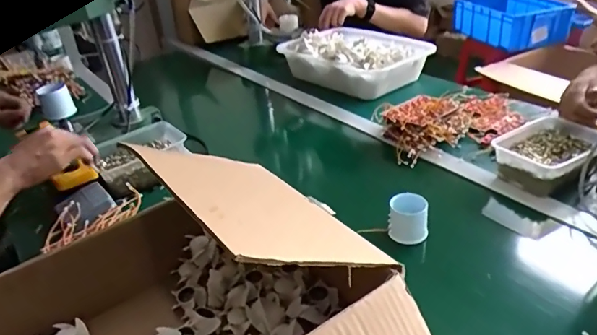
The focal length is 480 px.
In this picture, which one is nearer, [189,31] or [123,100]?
[123,100]

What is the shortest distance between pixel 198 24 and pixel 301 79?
55.0 cm

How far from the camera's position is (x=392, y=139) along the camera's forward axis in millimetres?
961

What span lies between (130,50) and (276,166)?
0.828 metres

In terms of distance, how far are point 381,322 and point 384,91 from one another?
2.735 ft

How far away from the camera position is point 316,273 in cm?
60.3

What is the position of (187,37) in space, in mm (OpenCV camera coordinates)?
(-428, -503, 1837)

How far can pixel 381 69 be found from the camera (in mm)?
1130

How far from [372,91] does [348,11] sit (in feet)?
1.379

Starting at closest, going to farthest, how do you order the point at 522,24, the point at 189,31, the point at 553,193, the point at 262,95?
the point at 553,193 < the point at 262,95 < the point at 189,31 < the point at 522,24

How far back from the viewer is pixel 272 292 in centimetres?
55.5

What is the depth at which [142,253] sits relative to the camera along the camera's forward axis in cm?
59.5

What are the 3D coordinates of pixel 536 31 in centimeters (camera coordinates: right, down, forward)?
(122.7, -70.2, 245.3)

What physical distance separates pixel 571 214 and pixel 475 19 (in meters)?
2.184

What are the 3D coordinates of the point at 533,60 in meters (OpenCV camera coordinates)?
(1.178, -0.539, 2.391)

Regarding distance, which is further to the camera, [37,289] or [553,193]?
[553,193]

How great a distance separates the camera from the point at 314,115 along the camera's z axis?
1.397m

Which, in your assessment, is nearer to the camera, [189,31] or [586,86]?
[586,86]

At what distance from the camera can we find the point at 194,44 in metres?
1.872

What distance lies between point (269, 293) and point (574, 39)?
2610 millimetres

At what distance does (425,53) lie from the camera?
3.814 ft

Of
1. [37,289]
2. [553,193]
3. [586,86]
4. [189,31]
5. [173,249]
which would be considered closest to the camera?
[37,289]

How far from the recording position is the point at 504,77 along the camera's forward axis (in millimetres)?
2163
